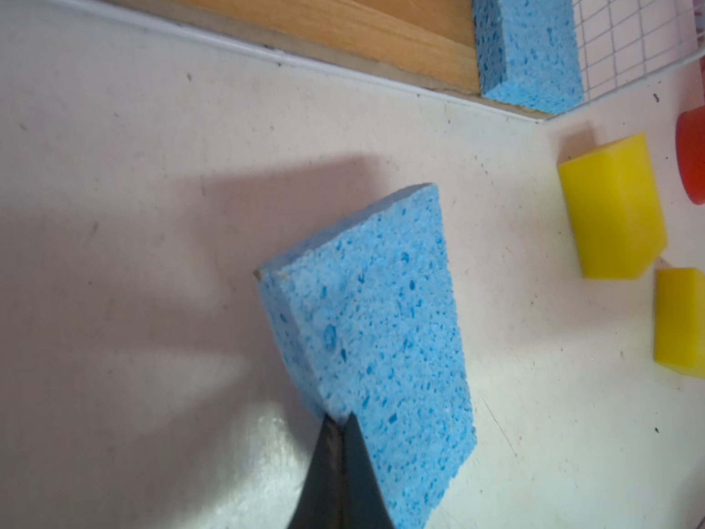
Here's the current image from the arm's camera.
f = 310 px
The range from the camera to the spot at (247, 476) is 11 cm.
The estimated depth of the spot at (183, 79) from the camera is 10 cm.
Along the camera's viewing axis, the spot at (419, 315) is 11 cm out.
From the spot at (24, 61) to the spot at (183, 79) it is 4 cm.
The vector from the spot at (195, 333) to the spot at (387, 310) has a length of 7 cm.
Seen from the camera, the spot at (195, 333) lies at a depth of 10 cm.
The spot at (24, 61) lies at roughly 8 cm from the camera.
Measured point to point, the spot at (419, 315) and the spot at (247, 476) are 8 cm apart.
